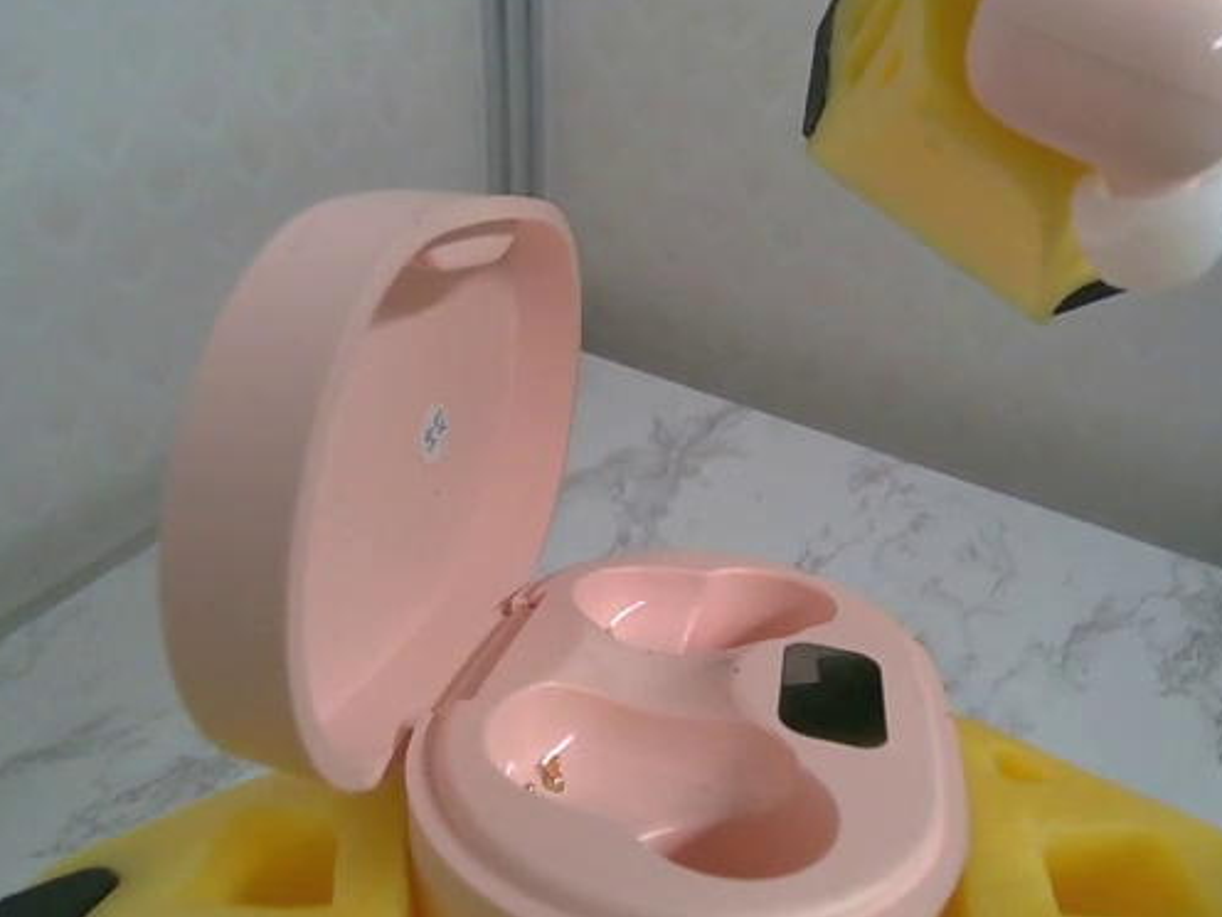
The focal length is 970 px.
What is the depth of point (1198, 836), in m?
0.07
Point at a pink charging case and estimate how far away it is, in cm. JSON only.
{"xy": [678, 765], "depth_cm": 7.3}
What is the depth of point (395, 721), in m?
0.07
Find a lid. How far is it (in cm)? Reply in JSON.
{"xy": [373, 447], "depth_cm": 7.1}
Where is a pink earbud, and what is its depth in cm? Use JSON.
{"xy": [1127, 62], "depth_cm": 6.5}
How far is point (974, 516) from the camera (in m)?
0.68
